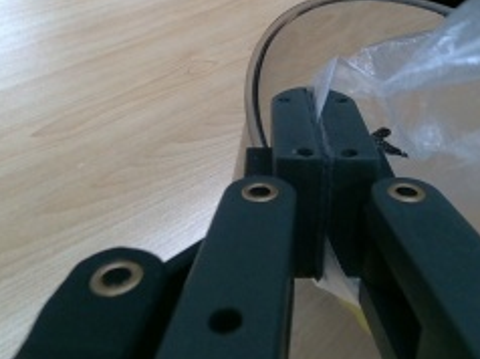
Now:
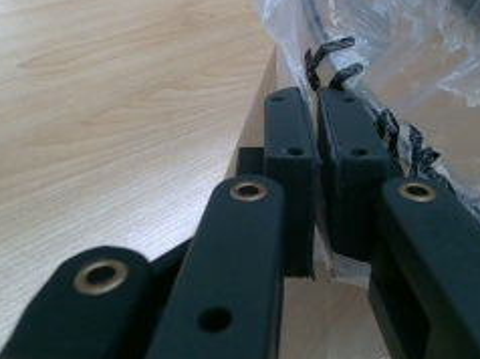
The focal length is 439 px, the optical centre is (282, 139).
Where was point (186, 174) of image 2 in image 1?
[190, 228]
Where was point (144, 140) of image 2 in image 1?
[150, 197]
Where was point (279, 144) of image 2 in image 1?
on the gripper
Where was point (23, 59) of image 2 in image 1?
[36, 128]
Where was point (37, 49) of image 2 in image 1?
[49, 116]
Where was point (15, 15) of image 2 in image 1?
[28, 85]
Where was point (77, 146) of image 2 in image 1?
[87, 209]
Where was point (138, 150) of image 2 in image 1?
[144, 208]
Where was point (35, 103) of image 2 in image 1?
[48, 171]
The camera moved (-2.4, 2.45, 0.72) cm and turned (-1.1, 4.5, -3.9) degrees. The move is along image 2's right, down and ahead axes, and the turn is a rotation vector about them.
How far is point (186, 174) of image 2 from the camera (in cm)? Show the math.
Match in image 1: (190, 228)
Lens distortion: small
Without the rotation = (190, 228) rotated by (1.1, -4.5, 3.9) degrees = (148, 213)
Parallax in y = 213 - 174 = 39 px
Pixels from centre = 213 - 139 = 74 px
Depth = (focal length × move down - pixels from centre × move ahead) / parallax = (439 × 2.45 - 74 × 0.72) / 39 = (1075.55 - 53.28) / 39 = 1022.27 / 39 = 26.2 cm
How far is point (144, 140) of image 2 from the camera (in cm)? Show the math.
Match in image 1: (150, 197)
Lens distortion: small
Without the rotation = (150, 197) rotated by (1.1, -4.5, 3.9) degrees = (108, 179)
Parallax in y = 179 - 140 = 39 px
Pixels from centre = 179 - 139 = 40 px
Depth = (focal length × move down - pixels from centre × move ahead) / parallax = (439 × 2.45 - 40 × 0.72) / 39 = (1075.55 - 28.8) / 39 = 1046.75 / 39 = 26.8 cm
